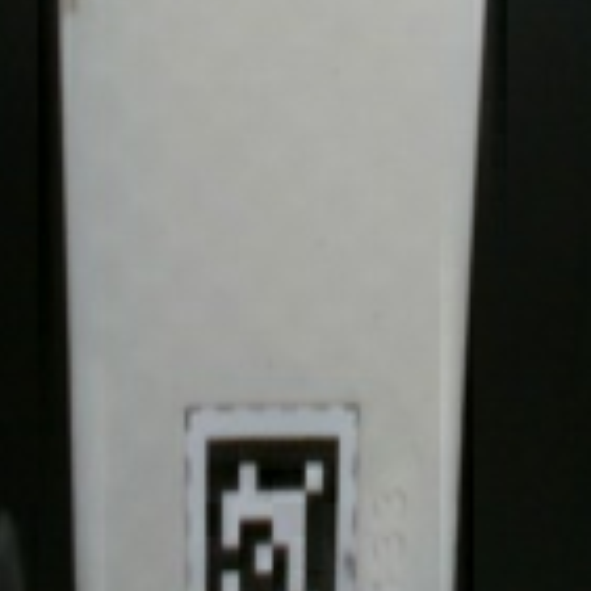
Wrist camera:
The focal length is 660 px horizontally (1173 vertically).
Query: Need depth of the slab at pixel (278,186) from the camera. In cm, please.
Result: Looks like 9.0 centimeters.
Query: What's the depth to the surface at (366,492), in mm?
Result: Somewhere near 99 millimeters.
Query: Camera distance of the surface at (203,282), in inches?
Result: It's roughly 3.6 inches from the lens.
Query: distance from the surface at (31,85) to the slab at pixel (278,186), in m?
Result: Roughly 0.189 meters.
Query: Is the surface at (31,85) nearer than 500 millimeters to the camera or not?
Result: yes
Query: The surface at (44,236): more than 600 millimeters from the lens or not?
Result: no
